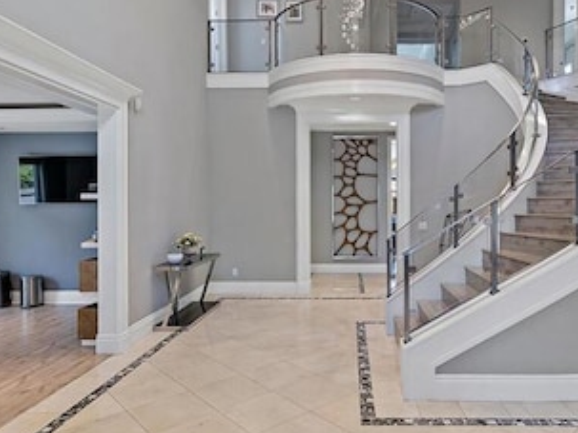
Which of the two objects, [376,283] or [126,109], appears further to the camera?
[376,283]

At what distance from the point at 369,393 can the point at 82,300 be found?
223 inches

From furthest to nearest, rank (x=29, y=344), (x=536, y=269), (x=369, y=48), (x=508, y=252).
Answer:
(x=369, y=48) → (x=29, y=344) → (x=508, y=252) → (x=536, y=269)

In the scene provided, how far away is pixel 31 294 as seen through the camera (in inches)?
300

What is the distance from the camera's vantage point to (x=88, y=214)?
25.4 feet

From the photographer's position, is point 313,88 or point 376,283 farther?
point 376,283

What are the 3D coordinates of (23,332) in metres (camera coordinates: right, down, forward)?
(-3.19, 1.40, 6.12)

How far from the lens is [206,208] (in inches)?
298

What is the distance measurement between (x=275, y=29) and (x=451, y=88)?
304 cm

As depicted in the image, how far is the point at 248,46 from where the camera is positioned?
25.2ft

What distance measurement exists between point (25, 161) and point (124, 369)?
15.6ft

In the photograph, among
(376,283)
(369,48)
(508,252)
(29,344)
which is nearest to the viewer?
(508,252)

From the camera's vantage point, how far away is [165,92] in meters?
6.01

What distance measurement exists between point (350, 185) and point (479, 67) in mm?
3668

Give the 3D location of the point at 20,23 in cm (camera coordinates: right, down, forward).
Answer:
(-195, -145, 356)

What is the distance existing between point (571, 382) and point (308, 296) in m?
4.40

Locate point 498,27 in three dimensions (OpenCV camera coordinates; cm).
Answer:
(384, -343, 764)

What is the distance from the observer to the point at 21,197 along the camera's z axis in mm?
7791

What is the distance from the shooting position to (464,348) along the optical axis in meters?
3.48

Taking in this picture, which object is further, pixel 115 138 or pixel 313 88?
pixel 313 88

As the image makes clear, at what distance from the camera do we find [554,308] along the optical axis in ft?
11.0

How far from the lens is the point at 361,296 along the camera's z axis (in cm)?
721

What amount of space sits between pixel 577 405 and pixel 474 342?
89cm
